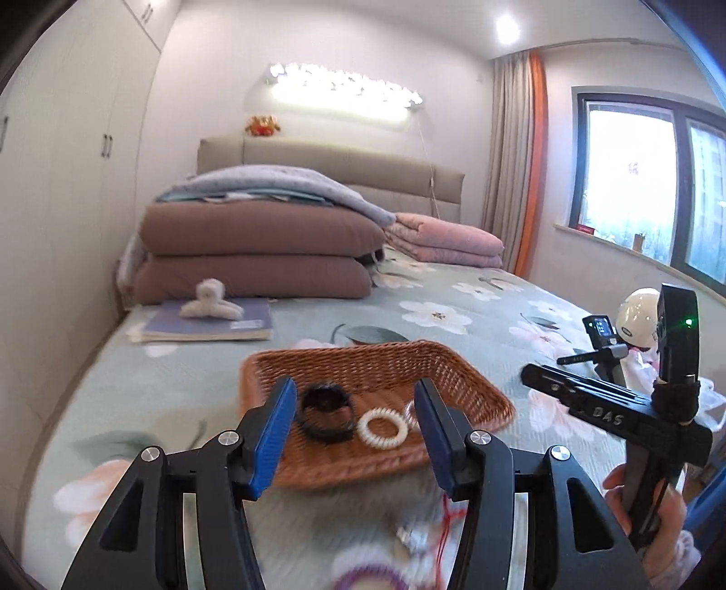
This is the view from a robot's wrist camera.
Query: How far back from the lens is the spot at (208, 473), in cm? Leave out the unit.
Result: 6.2
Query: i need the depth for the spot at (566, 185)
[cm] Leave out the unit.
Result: 153.2
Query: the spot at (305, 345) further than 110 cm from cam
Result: No
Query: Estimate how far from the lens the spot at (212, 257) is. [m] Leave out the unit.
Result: 0.580
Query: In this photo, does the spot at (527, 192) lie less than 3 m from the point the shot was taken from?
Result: Yes
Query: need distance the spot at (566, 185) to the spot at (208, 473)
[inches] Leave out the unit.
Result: 95.1
